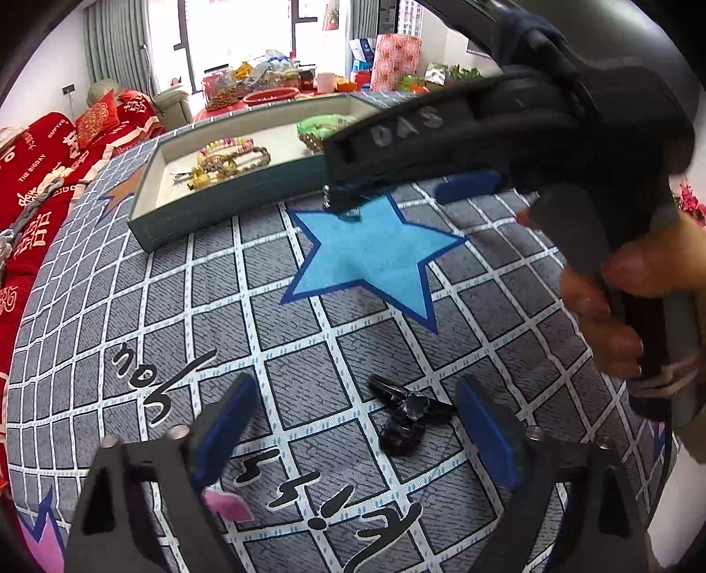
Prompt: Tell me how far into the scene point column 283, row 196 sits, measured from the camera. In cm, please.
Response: 20.6

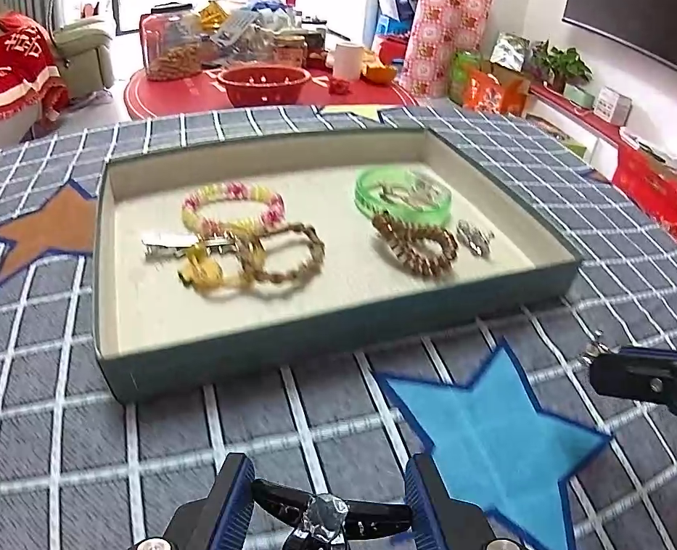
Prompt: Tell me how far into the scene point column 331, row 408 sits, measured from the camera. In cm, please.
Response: 20.1

